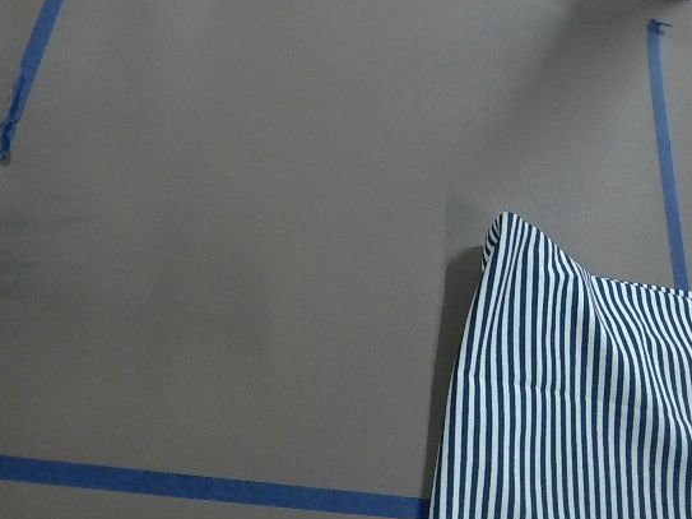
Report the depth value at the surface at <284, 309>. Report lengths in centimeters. 31.1 centimeters or so.
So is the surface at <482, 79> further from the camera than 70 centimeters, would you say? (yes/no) no
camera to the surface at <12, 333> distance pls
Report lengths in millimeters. Its depth is about 285 millimeters.
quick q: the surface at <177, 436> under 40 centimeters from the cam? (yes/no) yes
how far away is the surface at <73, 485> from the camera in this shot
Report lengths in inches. That's 10.6 inches.
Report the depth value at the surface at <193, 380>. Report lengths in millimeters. Approximately 291 millimeters.
